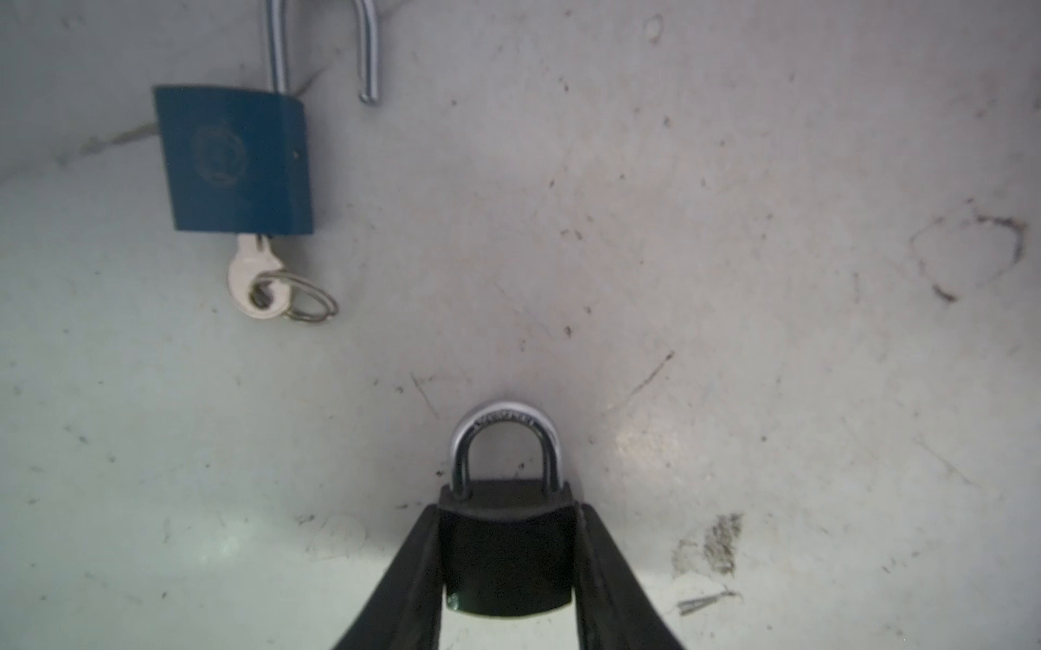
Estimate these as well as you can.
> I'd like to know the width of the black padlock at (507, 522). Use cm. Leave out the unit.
3.1
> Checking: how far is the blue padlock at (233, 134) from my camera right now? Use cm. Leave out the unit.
6.7
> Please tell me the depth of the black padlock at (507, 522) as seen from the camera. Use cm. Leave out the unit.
8.1
